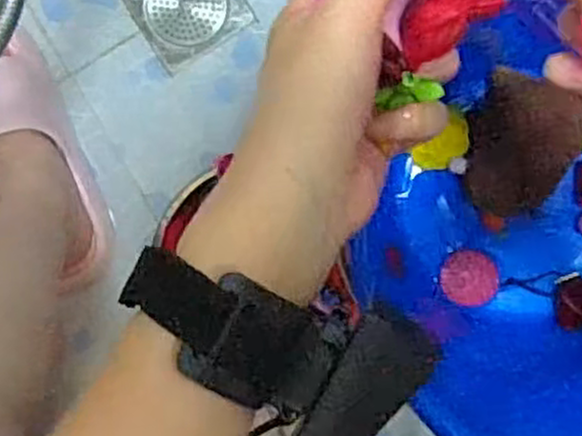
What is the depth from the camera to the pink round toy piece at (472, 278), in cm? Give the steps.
Opposite edges: (438, 278), (499, 278)
Actual span parallel to the image plane ≈ 5.5 cm
Span in pixels = 499 − 438 = 61 px
Focal length ≈ 760 px
Distance = focal length × actual span ÷ span in pixels = 760 × 5.5 ÷ 61 = 68.5 cm
